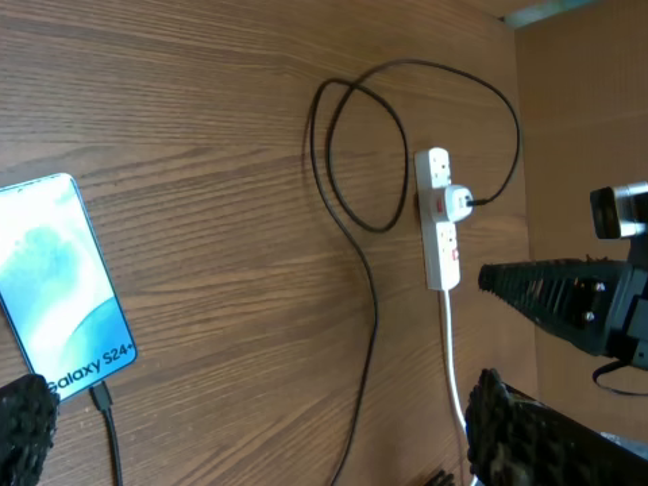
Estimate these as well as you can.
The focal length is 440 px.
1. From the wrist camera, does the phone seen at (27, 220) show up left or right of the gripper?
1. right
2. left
2
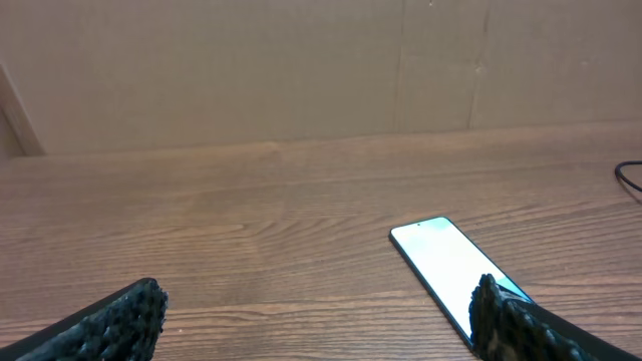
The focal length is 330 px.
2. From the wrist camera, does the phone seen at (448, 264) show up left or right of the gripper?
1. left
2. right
2
